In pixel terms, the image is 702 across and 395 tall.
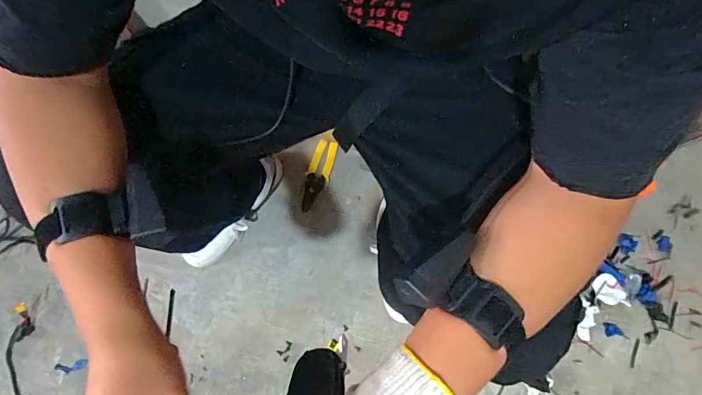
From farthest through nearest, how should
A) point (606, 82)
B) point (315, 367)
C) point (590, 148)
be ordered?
point (315, 367) → point (590, 148) → point (606, 82)

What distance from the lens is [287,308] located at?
32.97 inches

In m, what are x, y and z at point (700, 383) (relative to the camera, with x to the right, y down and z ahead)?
(0.682, 0.365, 0.836)

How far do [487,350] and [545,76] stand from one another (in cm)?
21.2

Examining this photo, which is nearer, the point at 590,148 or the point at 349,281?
the point at 590,148

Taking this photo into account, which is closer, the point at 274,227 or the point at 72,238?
the point at 72,238

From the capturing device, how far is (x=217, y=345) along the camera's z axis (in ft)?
2.63

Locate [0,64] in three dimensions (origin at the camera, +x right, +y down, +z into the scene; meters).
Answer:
(-0.270, -0.103, 0.302)

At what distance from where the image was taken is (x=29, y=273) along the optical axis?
82.0 centimetres

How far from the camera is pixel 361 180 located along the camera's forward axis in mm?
889

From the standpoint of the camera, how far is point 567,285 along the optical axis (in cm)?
31.4

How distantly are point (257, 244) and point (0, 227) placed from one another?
0.56 meters

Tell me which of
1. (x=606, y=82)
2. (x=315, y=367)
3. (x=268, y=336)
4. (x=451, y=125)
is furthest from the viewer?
(x=268, y=336)

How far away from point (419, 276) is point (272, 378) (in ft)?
2.06

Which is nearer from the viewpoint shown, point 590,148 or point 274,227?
point 590,148

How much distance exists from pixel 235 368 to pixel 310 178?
0.41 m

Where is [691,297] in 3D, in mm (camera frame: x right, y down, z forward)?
(681, 201, 859)

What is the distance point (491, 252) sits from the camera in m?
0.33

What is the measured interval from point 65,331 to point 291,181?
56.4cm

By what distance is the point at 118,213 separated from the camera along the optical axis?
0.33 metres

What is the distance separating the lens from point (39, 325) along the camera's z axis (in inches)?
31.77

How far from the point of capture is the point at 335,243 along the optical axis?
2.850 feet
